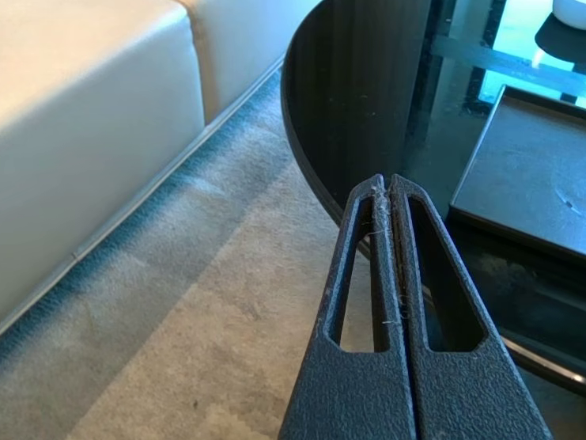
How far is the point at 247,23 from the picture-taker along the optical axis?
41.92 inches

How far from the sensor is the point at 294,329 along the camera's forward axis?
921mm

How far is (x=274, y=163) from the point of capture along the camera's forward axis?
3.997ft

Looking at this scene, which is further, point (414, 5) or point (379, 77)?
point (414, 5)

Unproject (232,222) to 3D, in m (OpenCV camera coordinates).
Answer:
(-0.125, 0.007, 1.103)

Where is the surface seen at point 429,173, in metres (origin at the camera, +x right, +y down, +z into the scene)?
(0.148, -0.049, 0.545)

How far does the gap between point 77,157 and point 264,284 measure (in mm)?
396

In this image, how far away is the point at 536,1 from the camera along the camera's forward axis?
84.2 centimetres

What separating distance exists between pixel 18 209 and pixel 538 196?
0.650 metres

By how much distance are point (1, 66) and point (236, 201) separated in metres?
0.523

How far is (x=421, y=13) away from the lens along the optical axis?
807 mm

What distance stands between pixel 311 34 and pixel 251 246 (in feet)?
1.504

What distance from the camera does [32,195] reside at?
2.391 feet

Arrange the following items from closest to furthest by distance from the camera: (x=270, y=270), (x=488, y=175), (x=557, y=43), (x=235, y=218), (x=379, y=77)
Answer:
(x=488, y=175) → (x=379, y=77) → (x=557, y=43) → (x=270, y=270) → (x=235, y=218)

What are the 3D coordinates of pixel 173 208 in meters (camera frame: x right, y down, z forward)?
(-0.254, -0.024, 1.141)

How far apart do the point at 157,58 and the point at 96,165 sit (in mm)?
203

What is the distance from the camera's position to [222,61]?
1.042 metres

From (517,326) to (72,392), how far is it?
0.720 m

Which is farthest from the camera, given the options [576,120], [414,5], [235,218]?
[235,218]

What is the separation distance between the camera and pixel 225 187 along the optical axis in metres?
1.174

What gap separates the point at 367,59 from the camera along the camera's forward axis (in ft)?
2.318

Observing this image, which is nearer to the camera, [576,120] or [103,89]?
[576,120]

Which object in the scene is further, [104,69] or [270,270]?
[270,270]
